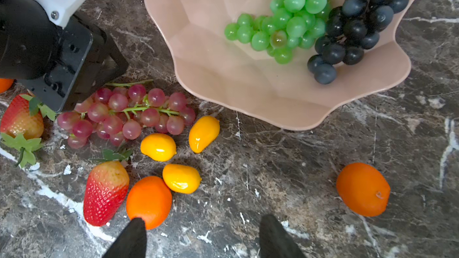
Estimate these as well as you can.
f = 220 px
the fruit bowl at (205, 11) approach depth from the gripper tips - 215 millimetres
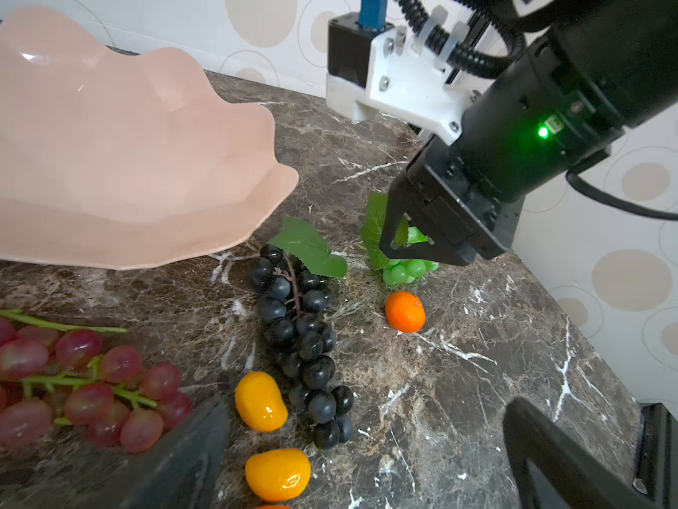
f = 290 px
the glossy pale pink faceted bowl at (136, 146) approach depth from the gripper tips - 221 millimetres
